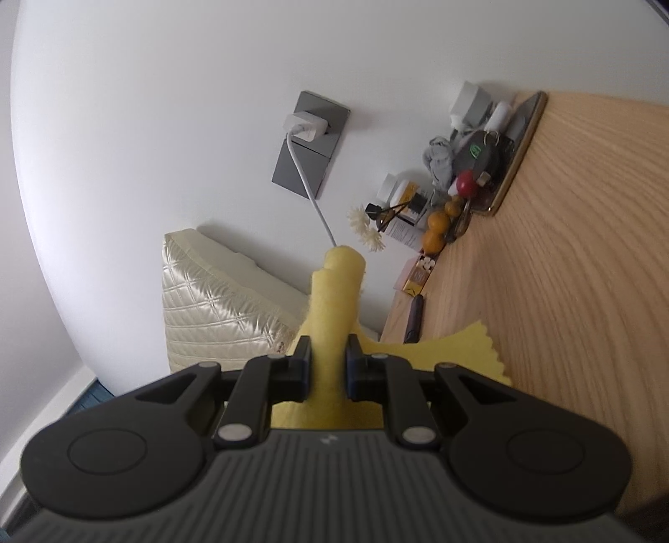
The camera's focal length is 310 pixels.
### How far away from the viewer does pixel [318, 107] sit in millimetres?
I'd estimate 407 mm.

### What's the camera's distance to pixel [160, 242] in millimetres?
I'd say 701 mm.

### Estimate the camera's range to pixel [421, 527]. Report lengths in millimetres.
The depth is 32 mm.

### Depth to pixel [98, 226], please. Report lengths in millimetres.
The camera is 791 mm from pixel [98, 226].

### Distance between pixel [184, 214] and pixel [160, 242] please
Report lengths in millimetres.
Close to 141 mm.

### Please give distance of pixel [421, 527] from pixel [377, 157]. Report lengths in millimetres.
Looks like 442 mm.

